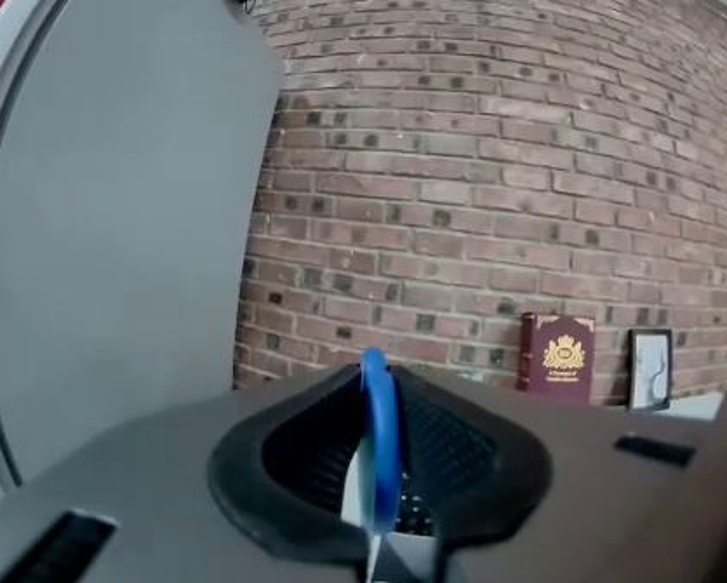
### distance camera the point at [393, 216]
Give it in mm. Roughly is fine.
578 millimeters

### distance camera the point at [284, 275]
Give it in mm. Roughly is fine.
652 millimeters

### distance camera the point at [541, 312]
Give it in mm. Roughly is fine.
533 millimeters

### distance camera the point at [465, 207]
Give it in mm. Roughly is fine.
542 millimeters

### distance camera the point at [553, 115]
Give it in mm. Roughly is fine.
463 millimeters

